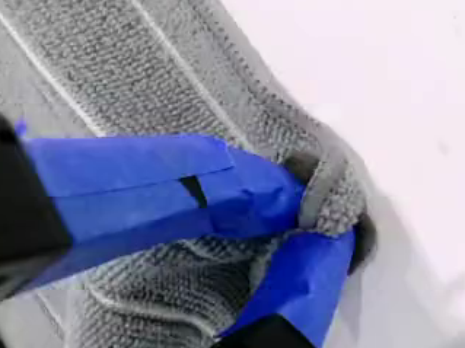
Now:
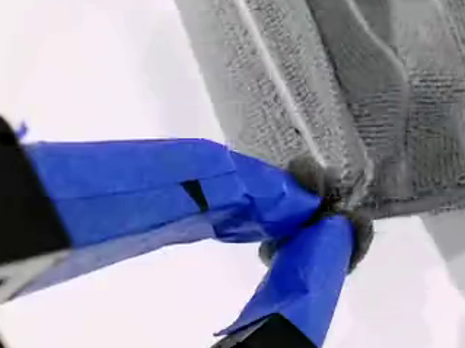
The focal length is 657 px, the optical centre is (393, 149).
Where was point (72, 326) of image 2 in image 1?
out of view
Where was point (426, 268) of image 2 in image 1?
out of view
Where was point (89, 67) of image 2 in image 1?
out of view
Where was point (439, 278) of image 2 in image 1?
out of view
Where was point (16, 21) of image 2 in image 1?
out of view
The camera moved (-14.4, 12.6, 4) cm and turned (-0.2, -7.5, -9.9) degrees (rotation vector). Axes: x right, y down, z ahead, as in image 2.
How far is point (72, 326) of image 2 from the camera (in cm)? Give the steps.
In image 1: out of view, so can't triangulate
Estimated depth ≈ 33.8 cm
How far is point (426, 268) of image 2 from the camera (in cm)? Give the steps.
In image 1: out of view, so can't triangulate
Estimated depth ≈ 23.0 cm
